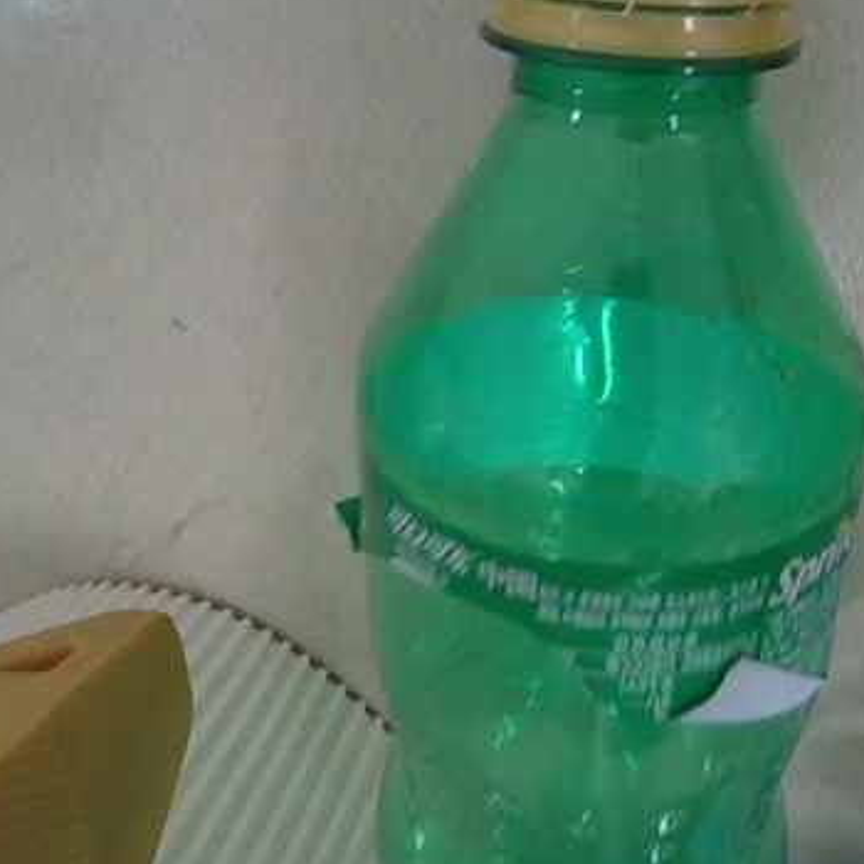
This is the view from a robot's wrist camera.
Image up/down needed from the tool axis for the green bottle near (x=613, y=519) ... up
